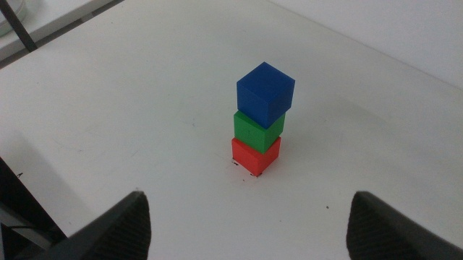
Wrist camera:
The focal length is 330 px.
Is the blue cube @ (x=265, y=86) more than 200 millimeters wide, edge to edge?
no
